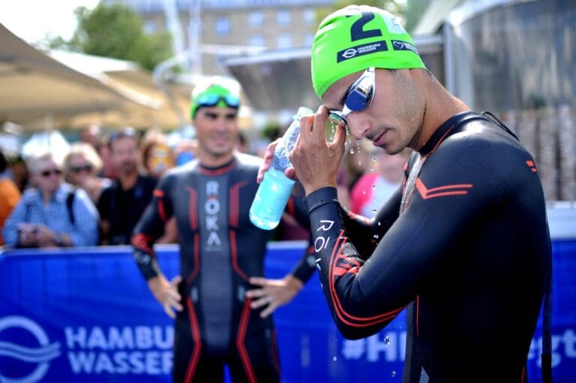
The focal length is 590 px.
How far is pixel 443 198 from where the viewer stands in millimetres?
1478

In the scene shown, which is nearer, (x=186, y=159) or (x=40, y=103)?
(x=186, y=159)

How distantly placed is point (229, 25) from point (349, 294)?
75.1m

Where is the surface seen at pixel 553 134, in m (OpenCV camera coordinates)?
(2.04, -0.44, 4.53)

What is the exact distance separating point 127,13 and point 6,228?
2975 cm

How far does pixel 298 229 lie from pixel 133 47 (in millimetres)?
28534

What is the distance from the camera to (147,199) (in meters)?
5.50

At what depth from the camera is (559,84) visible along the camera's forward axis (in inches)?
176

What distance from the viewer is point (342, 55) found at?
5.53 feet

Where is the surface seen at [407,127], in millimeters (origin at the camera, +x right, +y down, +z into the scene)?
(343, -185, 1687)

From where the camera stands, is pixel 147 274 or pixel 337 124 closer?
pixel 337 124

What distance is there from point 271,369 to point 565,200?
2653 millimetres

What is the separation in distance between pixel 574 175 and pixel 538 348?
4.36 feet

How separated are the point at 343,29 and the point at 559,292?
10.8 feet

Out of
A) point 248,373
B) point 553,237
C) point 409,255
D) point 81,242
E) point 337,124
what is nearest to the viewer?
point 409,255

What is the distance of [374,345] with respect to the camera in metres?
4.45

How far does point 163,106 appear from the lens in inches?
619

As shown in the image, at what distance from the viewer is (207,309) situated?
357cm

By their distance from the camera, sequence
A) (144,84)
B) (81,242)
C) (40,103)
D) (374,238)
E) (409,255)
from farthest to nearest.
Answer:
(144,84)
(40,103)
(81,242)
(374,238)
(409,255)

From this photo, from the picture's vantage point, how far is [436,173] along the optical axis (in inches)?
60.2

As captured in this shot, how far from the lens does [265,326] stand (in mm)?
3570

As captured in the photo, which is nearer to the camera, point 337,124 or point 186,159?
point 337,124

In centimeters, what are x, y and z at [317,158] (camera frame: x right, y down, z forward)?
(9, -10, 174)
